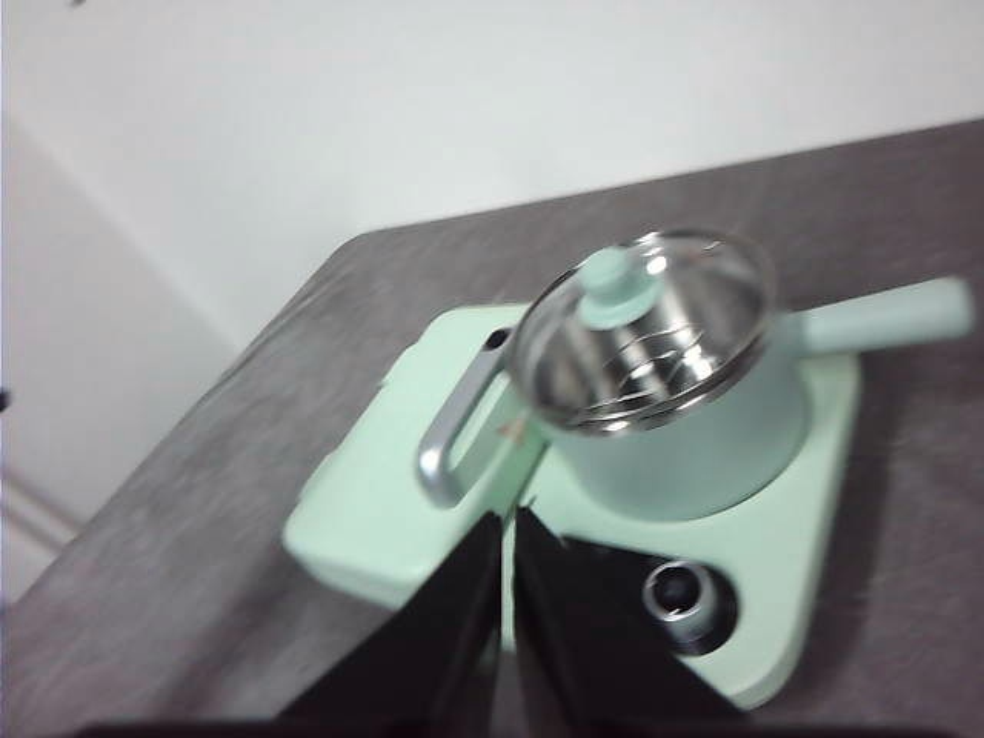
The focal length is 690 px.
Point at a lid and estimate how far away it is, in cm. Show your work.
Position in the image: (651, 326)
Endpoints: (523, 394), (767, 264)
Span in pixels = √((767 − 523)² + (394 − 264)²) = 276 px
True span ≈ 15.2 cm
Distance = focal length × true span / span in pixels = 690 × 15.2 / 276 = 38.0 cm
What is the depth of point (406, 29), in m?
0.811
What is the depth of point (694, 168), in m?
0.781
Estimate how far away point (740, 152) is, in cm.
74.4
